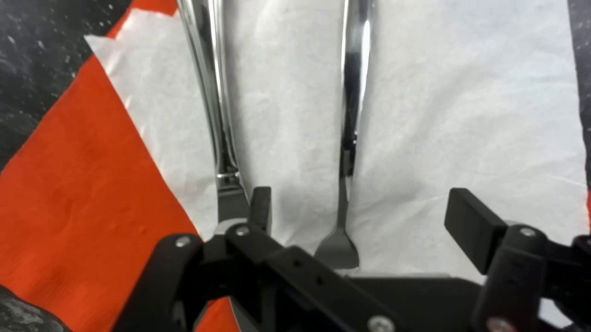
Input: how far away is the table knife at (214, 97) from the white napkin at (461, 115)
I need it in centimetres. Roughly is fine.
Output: About 11 cm.
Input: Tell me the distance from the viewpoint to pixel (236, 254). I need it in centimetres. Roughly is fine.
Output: About 11 cm.
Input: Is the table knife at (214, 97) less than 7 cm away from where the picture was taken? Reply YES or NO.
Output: NO.
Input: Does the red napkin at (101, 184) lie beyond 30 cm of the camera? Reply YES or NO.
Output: NO.
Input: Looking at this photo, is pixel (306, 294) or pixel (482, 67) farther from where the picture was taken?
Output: Pixel (482, 67).
